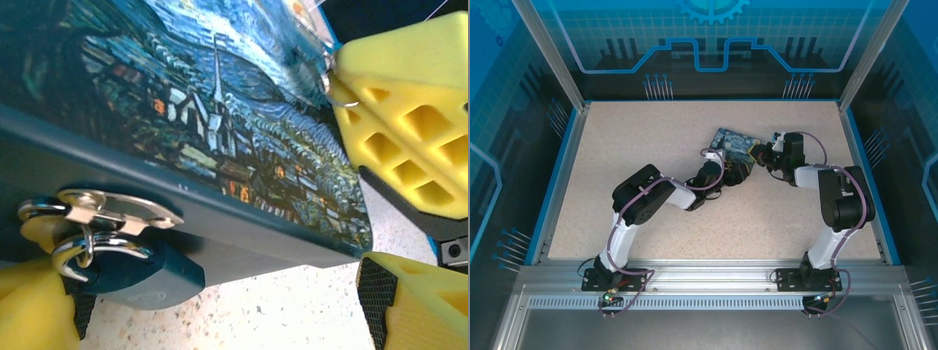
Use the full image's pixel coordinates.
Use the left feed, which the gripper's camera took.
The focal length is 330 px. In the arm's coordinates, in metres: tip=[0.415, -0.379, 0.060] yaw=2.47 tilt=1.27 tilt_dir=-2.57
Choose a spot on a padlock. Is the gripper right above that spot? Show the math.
Padlock: at (141, 269)
Spot straight below the gripper: (225, 268)
Offset right in the picture ~ -0.025 m
Offset up in the picture ~ -0.005 m
Picture right, in the arm's axes = (cos(yaw), sin(yaw)) = (cos(2.47), sin(2.47)) = (-0.783, 0.622)
Picture up, in the arm's axes = (-sin(yaw), cos(yaw)) = (-0.622, -0.783)
Move = offset right * picture right + offset up * picture up = -0.025 * (-0.783, 0.622) + (-0.005) * (-0.622, -0.783) = (0.023, -0.012) m
New position = tip + move = (0.415, -0.379) + (0.023, -0.012) = (0.438, -0.391) m
Distance to move = sqrt(0.023**2 + (-0.012)**2) = 0.026 m
Lined up (within 0.02 m)? 0.026 >= 0.02, so no
